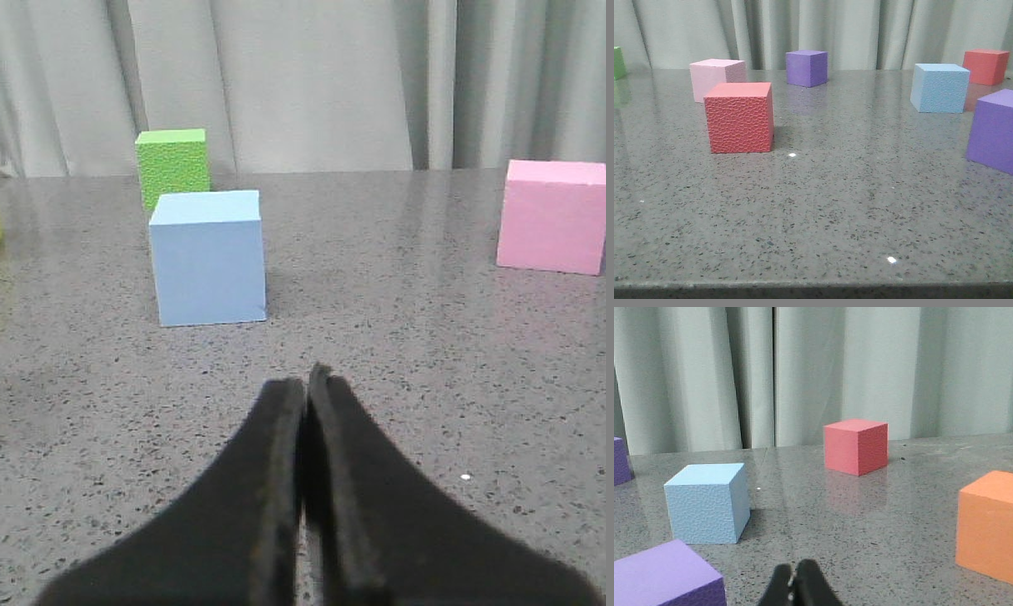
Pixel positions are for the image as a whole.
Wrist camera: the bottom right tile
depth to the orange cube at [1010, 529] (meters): 0.28
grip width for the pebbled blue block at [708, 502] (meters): 0.08
